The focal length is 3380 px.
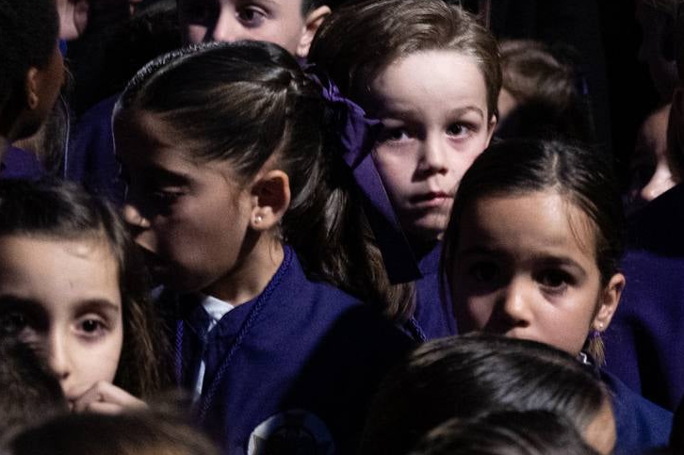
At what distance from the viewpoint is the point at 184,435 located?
361 cm

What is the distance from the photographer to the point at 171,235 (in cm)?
588

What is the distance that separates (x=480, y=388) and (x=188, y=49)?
213 centimetres

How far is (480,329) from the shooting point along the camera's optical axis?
575cm

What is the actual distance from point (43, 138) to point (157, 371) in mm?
2004

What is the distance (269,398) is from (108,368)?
2.19 ft

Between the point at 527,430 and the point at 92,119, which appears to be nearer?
the point at 527,430

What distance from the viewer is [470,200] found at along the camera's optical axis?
6.02 m

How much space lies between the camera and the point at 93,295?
513 cm

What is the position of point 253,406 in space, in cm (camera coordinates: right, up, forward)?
(-15, -30, 571)

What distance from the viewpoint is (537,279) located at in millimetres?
5875

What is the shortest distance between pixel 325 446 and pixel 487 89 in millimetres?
1784

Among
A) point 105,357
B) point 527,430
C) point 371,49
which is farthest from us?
point 371,49

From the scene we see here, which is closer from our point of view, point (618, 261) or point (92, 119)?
point (618, 261)

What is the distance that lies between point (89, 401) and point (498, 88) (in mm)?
2636

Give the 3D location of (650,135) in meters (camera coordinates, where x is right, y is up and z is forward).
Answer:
(0.74, 0.22, 8.12)

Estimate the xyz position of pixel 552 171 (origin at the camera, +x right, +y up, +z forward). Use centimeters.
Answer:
(37, 10, 602)

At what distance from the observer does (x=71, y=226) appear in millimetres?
5195

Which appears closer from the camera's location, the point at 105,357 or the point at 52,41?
the point at 105,357

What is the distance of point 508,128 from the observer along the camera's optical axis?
27.0 feet

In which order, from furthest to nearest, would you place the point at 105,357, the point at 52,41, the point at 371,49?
the point at 371,49, the point at 52,41, the point at 105,357

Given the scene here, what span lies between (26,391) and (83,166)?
123 inches

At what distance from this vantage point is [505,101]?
8.22m
